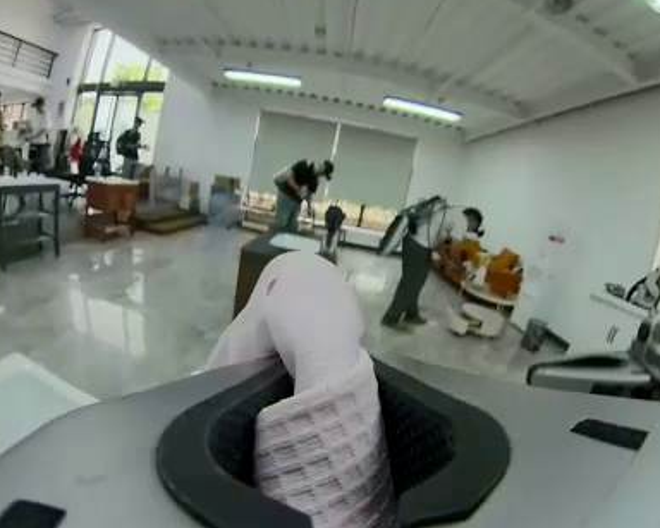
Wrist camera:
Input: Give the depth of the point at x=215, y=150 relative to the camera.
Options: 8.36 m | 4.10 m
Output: 4.10 m
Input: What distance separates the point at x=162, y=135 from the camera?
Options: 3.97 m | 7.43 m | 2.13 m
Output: 3.97 m
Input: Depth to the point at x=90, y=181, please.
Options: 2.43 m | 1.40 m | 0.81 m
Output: 2.43 m
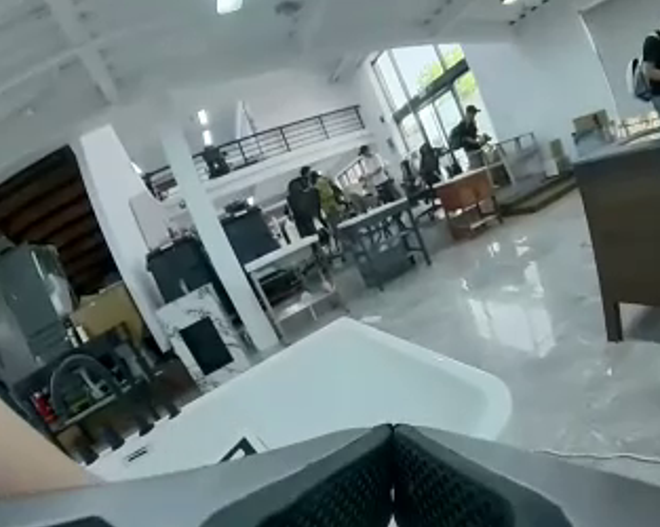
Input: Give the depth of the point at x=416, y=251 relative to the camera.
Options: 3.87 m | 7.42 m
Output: 3.87 m
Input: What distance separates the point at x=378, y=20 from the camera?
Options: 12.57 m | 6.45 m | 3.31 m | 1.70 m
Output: 3.31 m
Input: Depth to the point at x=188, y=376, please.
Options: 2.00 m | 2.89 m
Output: 2.89 m
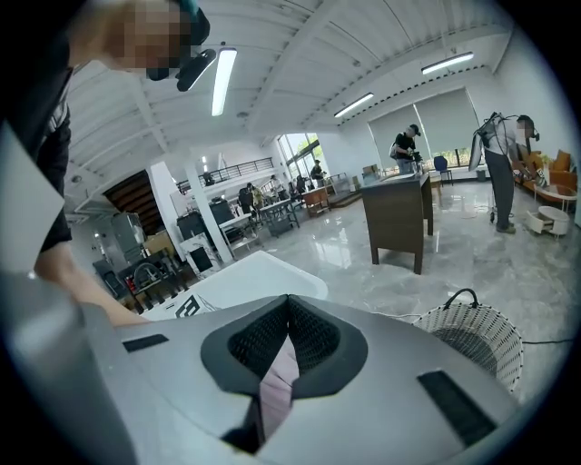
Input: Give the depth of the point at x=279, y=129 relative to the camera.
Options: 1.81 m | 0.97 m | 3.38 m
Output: 3.38 m
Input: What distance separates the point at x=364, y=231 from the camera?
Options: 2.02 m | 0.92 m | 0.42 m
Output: 2.02 m
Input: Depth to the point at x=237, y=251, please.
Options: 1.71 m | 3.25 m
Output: 3.25 m
